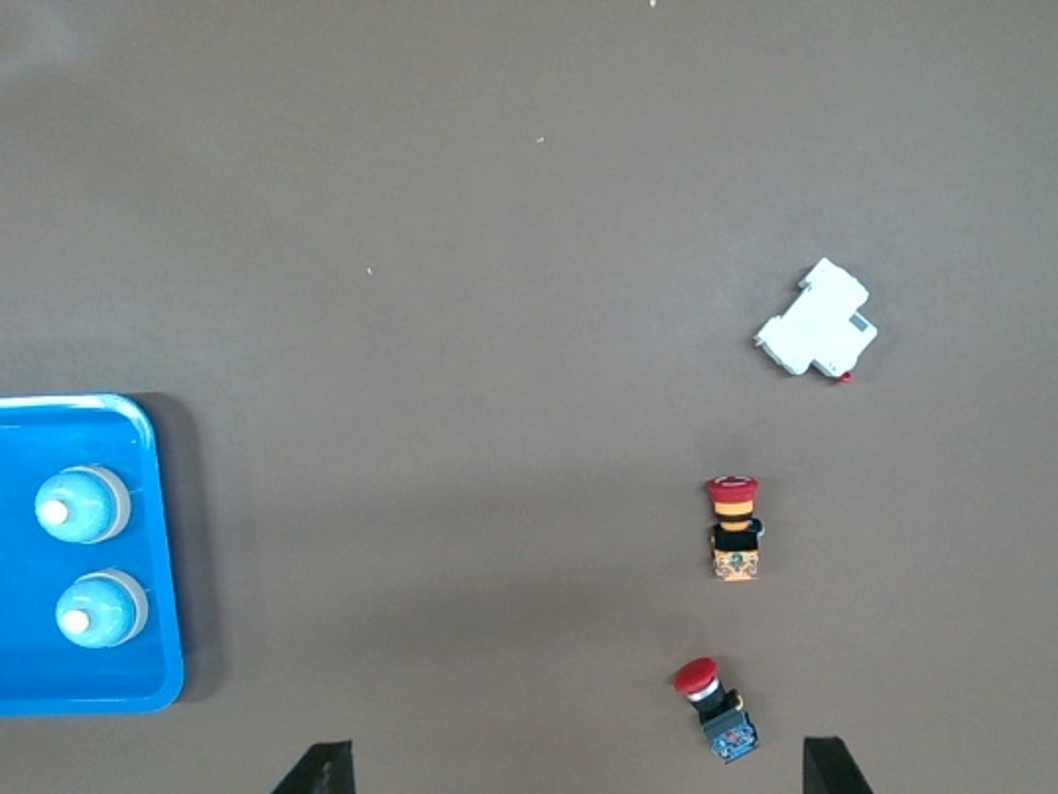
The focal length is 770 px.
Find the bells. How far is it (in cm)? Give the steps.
Position in the image: (81, 505)
Edges: (76, 468), (88, 542)
Apparent size = sqrt((88 - 76)**2 + (542 - 468)**2) = 75 px
True size ~ 6.0 cm
Distance = focal length * true size / apparent size = 770 * 6.0 / 75 = 61.6 cm
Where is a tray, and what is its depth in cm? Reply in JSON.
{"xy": [73, 690], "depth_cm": 64.4}
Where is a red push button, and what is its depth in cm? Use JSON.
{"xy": [716, 710], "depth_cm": 60.7}
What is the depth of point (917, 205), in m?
0.565
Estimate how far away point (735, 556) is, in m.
0.583
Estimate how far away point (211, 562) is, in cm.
63.6
